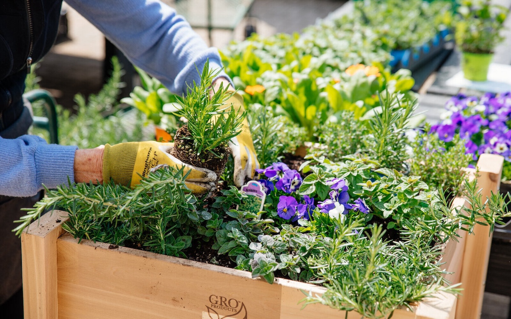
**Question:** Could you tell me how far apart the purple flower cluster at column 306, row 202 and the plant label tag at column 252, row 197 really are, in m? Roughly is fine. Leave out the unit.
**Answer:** 0.1

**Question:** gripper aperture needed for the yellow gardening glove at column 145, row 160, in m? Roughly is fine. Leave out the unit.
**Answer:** 0.1

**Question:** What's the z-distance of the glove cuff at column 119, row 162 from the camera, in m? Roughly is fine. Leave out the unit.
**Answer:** 1.3

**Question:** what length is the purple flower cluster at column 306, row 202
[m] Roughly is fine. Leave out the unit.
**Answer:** 0.2

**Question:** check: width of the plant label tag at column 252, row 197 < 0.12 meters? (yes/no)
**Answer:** yes

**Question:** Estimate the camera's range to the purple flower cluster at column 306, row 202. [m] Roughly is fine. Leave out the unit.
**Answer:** 1.3

